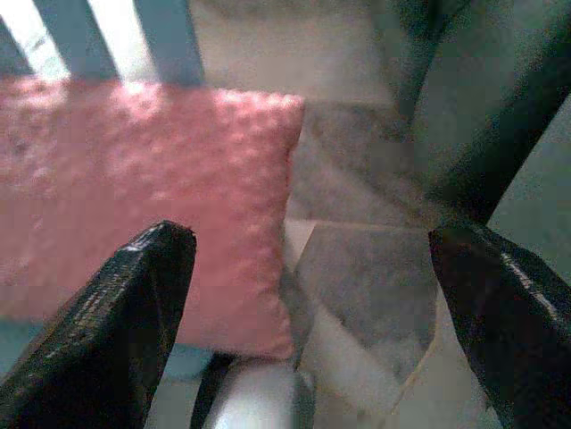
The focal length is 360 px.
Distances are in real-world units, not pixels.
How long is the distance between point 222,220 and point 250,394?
120 millimetres

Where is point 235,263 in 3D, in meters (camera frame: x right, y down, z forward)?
(-0.037, 0.037, 0.266)

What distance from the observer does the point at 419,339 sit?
1.885 ft

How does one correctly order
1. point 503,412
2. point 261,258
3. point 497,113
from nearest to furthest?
point 503,412 < point 261,258 < point 497,113

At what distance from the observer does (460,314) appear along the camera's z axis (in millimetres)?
89

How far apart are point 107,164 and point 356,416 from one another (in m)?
0.48

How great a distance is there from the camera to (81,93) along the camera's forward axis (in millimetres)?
335

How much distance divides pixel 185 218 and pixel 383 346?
1.418 ft

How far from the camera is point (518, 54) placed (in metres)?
0.34

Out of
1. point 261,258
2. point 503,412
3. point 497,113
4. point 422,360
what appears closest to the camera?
point 503,412

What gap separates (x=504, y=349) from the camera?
0.237 feet

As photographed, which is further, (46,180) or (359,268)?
(359,268)

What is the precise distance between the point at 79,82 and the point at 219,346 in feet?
0.92

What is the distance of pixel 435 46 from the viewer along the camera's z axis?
524mm

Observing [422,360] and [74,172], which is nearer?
[74,172]

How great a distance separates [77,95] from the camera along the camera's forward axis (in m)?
0.33

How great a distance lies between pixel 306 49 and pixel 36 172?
2.513 feet

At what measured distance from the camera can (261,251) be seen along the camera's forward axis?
276mm

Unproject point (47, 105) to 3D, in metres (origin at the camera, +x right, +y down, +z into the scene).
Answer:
(-0.210, -0.095, 0.321)

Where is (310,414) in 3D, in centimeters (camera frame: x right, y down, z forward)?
(1.7, 14.0, 25.5)

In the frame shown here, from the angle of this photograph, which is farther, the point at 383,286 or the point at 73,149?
the point at 383,286

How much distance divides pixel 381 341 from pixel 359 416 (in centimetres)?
11.2

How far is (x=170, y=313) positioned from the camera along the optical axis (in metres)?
0.09
